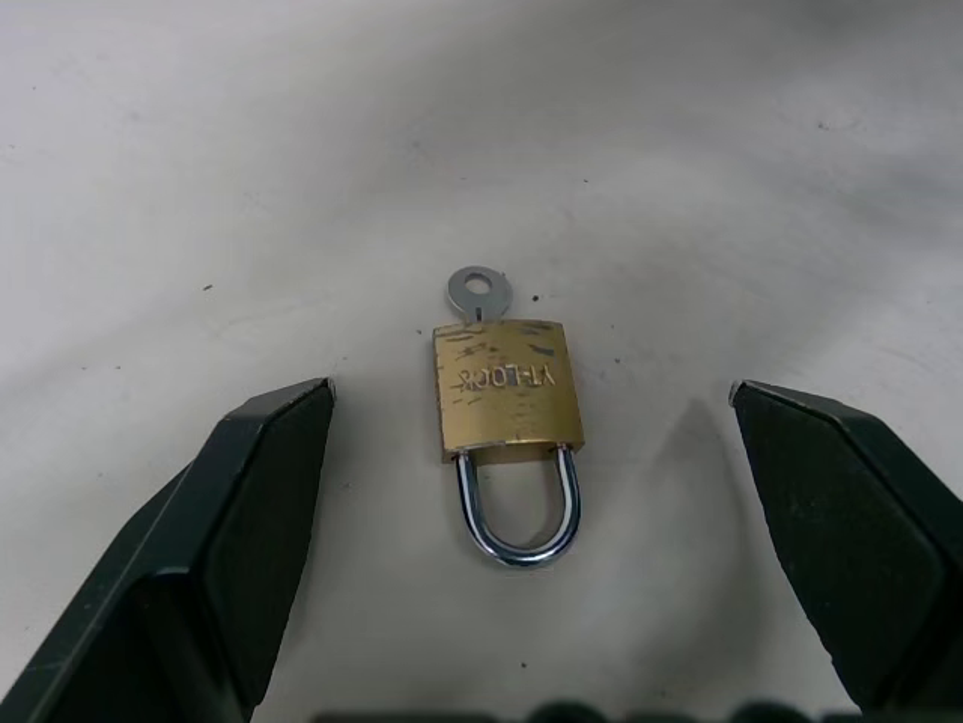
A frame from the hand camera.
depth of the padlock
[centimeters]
10.1cm from the camera.

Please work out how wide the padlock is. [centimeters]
2.4cm, roughly.

